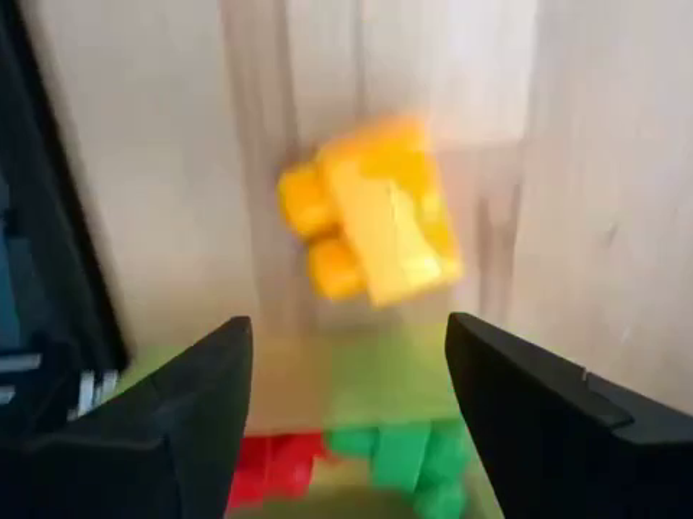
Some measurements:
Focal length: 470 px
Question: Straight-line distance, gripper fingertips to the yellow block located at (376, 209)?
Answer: Estimated at 0.075m.

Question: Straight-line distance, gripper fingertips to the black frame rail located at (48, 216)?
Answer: Estimated at 0.154m.

